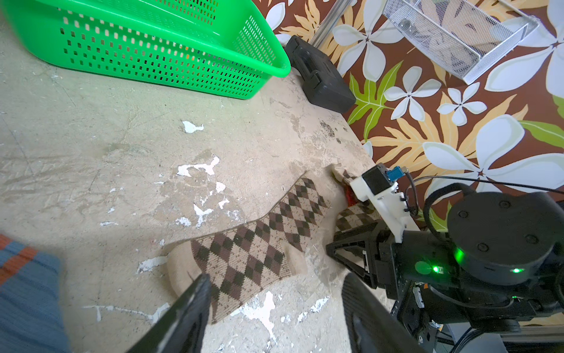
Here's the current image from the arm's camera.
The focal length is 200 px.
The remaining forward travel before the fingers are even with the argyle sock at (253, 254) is 11.3 centimeters.
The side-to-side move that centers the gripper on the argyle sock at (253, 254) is 3.2 centimeters to the left.
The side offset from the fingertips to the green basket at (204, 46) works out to 9.2 centimeters to the left.
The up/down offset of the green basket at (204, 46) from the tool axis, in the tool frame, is 10.9 centimeters up.
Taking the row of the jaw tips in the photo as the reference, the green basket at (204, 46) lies above it.
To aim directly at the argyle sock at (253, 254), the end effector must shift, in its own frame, down.
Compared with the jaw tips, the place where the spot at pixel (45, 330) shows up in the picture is lower.
